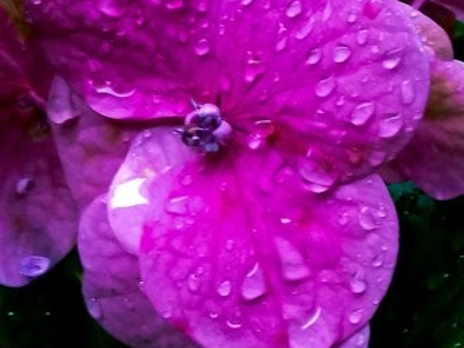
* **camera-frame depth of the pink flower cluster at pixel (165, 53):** 18.4 centimetres
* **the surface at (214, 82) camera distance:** 18.7 centimetres
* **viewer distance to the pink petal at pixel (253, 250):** 18.4 centimetres
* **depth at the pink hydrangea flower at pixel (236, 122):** 19.0 centimetres
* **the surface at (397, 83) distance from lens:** 17.8 centimetres
